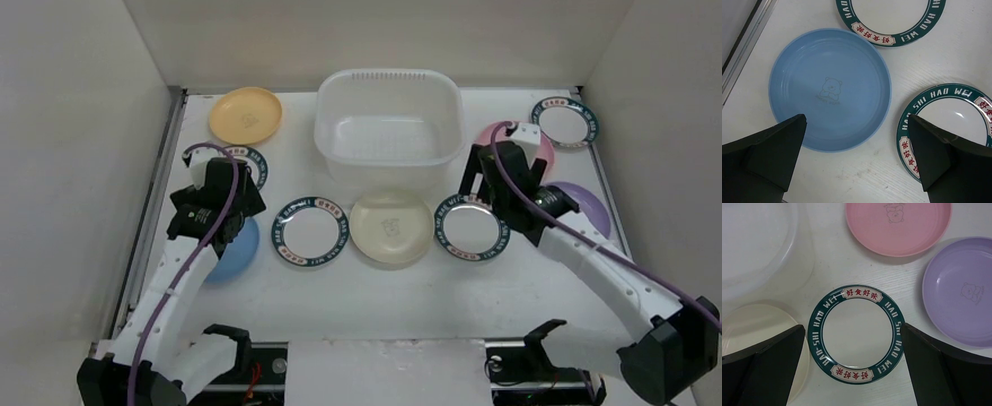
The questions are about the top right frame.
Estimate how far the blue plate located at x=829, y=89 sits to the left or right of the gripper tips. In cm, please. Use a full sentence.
I need to move sideways to line up with the blue plate located at x=829, y=89, and the move is 5.7 centimeters left.
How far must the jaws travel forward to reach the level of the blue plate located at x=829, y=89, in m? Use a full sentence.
The gripper's remaining advance to be level with the blue plate located at x=829, y=89 is 0.120 meters.
